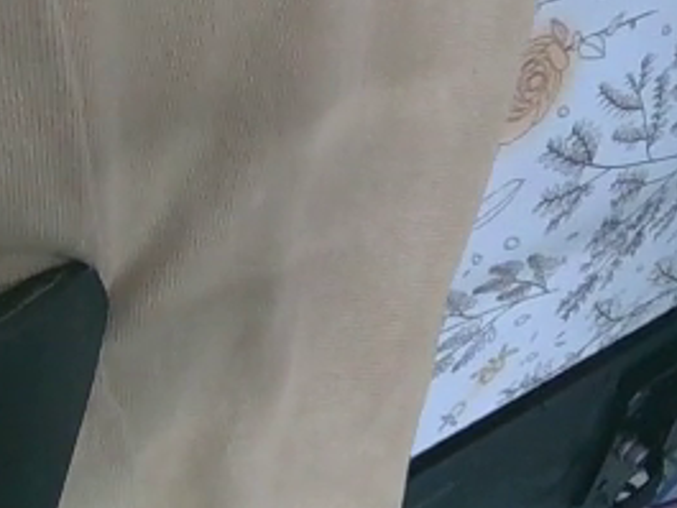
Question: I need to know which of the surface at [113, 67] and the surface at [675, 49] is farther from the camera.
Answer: The surface at [675, 49]

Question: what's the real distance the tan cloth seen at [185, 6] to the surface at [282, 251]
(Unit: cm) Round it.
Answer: 5 centimetres

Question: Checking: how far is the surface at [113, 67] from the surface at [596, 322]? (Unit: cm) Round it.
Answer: 22 centimetres

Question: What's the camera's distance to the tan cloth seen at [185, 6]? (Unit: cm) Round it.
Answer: 14 centimetres

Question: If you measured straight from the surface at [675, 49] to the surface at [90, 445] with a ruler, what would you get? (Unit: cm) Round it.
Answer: 17 centimetres

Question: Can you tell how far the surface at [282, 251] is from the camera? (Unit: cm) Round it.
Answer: 18 centimetres

